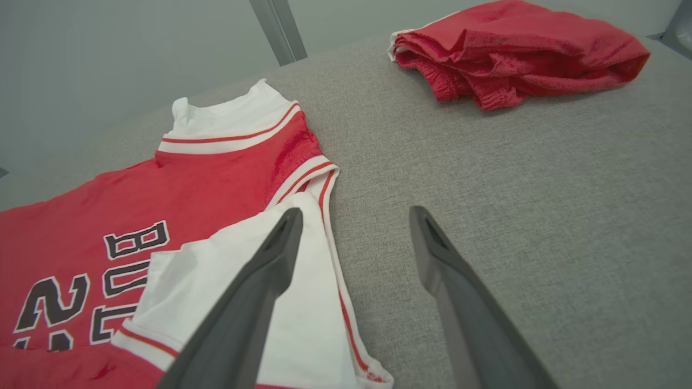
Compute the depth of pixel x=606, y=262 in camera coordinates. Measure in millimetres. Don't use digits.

One hundred thirty-seven millimetres

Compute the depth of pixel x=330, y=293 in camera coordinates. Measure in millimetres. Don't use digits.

One hundred fifty-two millimetres

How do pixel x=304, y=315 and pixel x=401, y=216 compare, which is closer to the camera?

Pixel x=304, y=315

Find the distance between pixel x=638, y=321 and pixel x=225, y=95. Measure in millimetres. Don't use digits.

Four hundred thirty millimetres

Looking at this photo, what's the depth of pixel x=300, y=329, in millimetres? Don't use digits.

One hundred forty-six millimetres

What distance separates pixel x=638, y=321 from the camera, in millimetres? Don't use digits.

One hundred twenty-one millimetres

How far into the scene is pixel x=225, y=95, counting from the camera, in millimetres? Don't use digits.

Three hundred fifty-five millimetres

